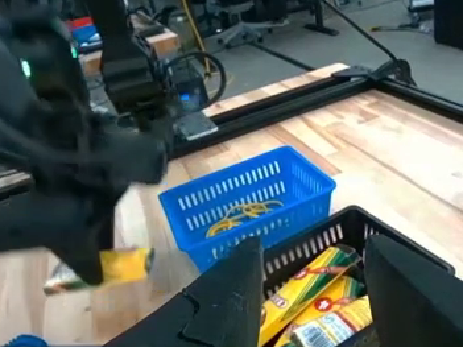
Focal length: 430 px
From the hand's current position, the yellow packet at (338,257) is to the right.
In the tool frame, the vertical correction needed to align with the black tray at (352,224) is 10.3 cm down.
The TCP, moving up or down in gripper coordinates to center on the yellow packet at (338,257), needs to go 11.3 cm down.
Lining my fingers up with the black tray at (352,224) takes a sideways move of 5.0 cm right.
